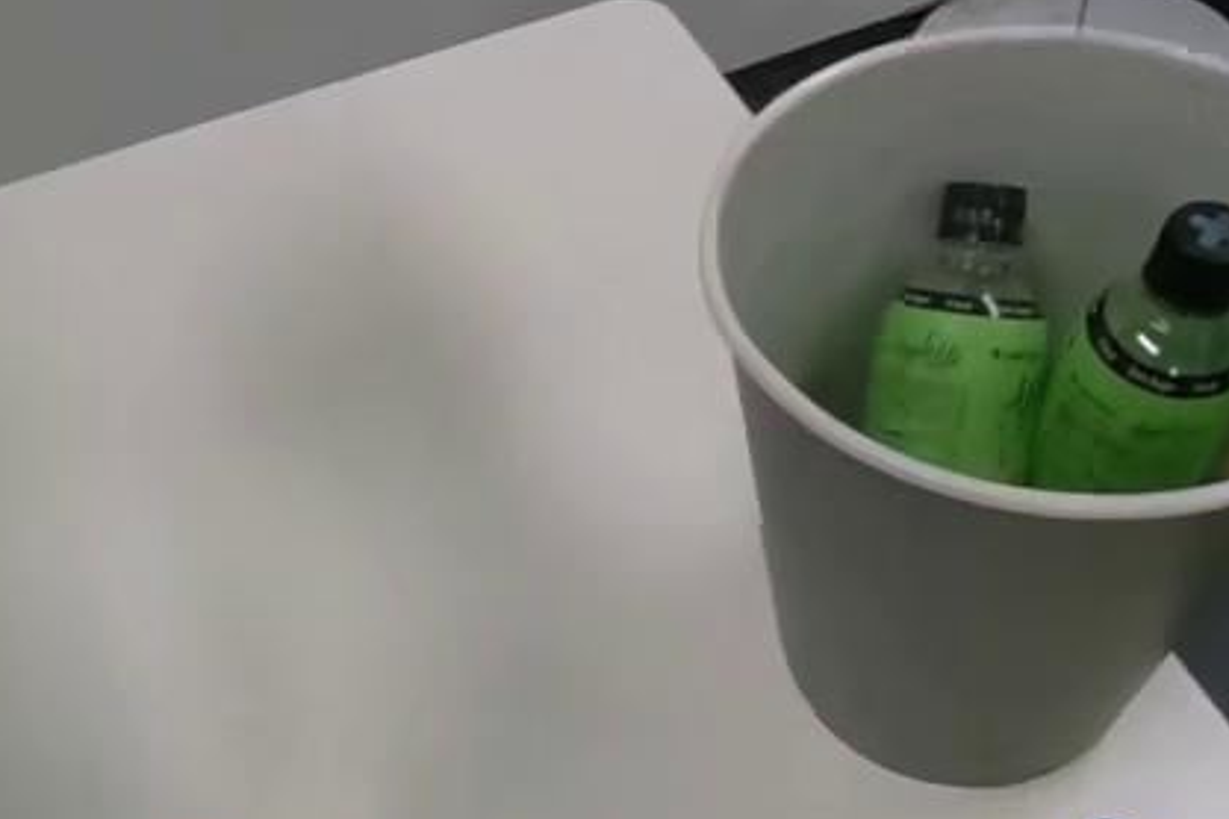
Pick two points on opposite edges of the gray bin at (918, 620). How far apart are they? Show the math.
Physical size ~ 27.7 cm
Edges: (1040, 30), (1040, 773)
Apparent size = 773 - 30 = 743 px
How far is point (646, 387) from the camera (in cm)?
62.4
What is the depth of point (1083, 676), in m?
0.381
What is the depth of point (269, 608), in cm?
56.0
